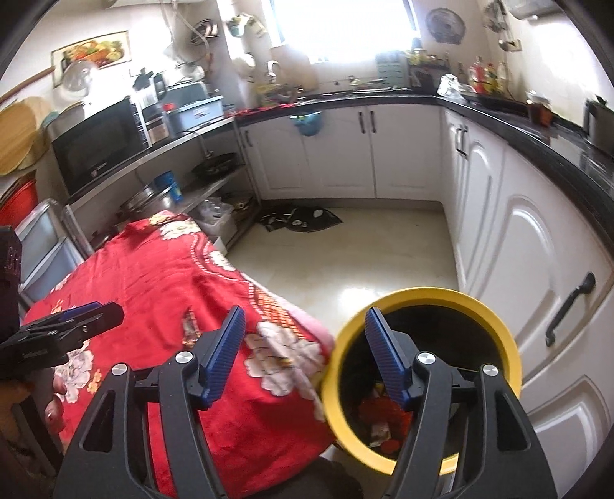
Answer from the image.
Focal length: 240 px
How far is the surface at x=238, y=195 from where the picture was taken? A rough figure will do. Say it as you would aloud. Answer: one hundred sixty-four centimetres
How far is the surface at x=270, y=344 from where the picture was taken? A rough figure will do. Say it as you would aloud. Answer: twenty-four centimetres
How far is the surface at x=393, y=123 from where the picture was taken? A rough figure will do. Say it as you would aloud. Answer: one hundred seven centimetres
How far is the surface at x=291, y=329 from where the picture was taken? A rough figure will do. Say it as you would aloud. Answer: twenty-six centimetres
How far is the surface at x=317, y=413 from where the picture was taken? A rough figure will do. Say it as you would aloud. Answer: twenty-one centimetres
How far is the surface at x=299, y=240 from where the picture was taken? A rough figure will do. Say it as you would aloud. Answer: one hundred forty-one centimetres
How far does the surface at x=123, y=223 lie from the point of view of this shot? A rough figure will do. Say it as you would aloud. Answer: ninety-five centimetres
